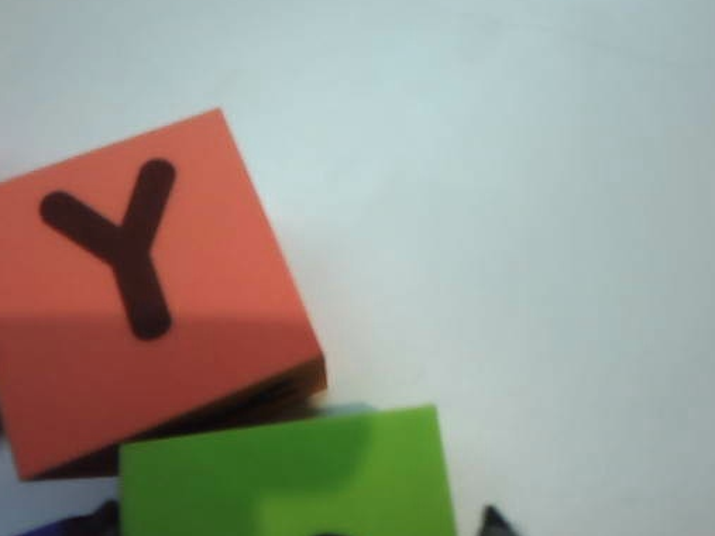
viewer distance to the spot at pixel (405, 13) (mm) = 176
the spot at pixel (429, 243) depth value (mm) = 158
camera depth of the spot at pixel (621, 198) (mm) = 163
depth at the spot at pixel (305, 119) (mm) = 166
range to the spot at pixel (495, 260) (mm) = 157
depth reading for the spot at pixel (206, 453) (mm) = 93
